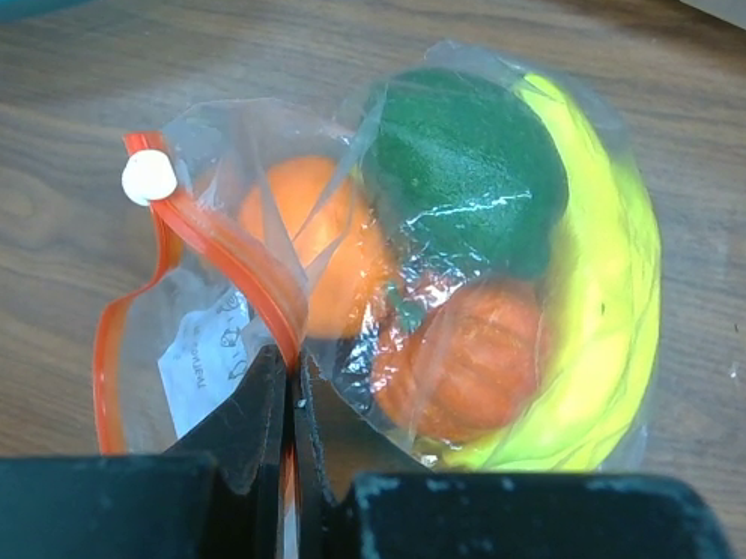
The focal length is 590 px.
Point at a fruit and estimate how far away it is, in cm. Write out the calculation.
Location: (465, 179)
Opposite edges: (363, 160), (566, 187)
Size in the image = sqrt((566 - 363)^2 + (187 - 160)^2) = 205 px
Actual size: about 7.8 cm
Distance from the camera = focal length * actual size / size in the image = 590 * 7.8 / 205 = 22.4 cm
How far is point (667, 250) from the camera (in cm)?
28.9
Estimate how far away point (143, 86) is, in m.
0.35
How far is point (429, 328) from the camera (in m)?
0.21
